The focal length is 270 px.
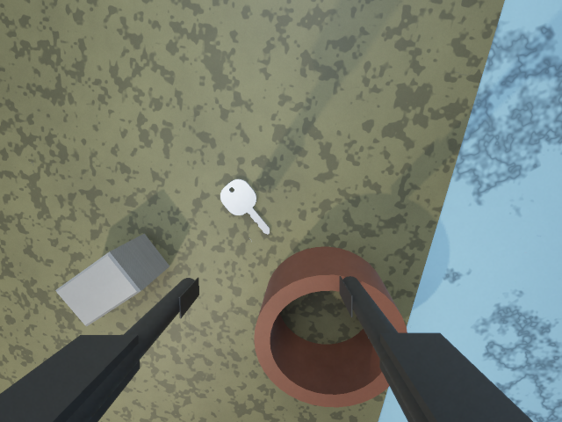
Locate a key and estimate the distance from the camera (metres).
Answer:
[242, 201], 0.205 metres

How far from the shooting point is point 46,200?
0.223m

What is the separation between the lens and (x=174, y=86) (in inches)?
7.63

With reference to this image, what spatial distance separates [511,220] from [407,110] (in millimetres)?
109

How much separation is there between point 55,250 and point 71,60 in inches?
5.98

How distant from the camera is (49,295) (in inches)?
9.62

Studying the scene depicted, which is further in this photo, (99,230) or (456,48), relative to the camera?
(99,230)

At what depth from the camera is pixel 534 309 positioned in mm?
208

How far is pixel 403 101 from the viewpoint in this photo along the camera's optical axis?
0.597ft

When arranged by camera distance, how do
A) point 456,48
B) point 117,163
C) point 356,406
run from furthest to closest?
1. point 356,406
2. point 117,163
3. point 456,48

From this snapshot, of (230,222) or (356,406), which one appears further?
(356,406)

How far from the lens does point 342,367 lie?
201 mm

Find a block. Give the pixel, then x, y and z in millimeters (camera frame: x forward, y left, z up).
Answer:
(112, 280), at (184, 113, -46)

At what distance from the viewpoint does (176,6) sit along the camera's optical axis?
0.182 metres

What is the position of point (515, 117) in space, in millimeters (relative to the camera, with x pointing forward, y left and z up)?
(180, -154, 62)

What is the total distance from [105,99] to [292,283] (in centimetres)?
18.8

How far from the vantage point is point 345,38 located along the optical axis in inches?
6.96

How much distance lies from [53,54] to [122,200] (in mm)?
112

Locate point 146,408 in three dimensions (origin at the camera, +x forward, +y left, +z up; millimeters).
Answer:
(263, 130, -190)
